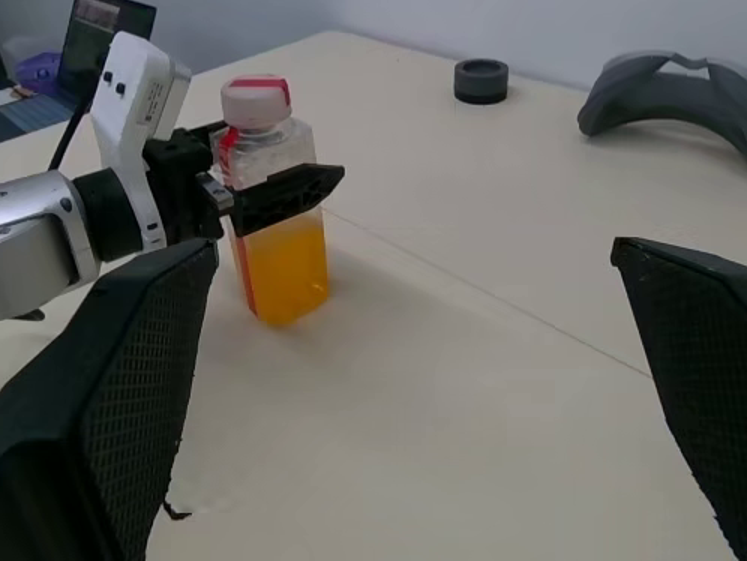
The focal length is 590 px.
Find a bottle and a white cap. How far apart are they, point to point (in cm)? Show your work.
Bottle: at (281, 260), depth ~ 37.0 cm
White cap: at (254, 99), depth ~ 32.4 cm
Offset in the image plane ~ 9.3 cm
Depth offset = 37.0 - 32.4 = 4.6 cm
Distance = sqrt(offset in the image plane**2 + depth offset**2) = sqrt(9.3**2 + 4.6**2) = 10.4 cm
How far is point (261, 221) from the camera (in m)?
0.332
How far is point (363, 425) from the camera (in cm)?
33.4
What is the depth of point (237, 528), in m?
0.286
